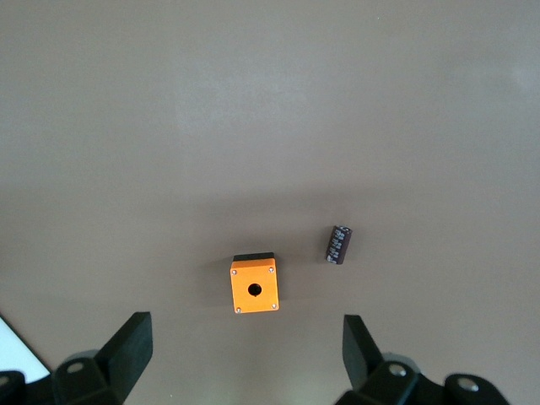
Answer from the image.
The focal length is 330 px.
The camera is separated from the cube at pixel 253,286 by 532mm.
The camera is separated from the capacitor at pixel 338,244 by 546mm.
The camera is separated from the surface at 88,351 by 596mm.
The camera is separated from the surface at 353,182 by 550mm.
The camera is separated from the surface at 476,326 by 608mm.
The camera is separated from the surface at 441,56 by 514mm.
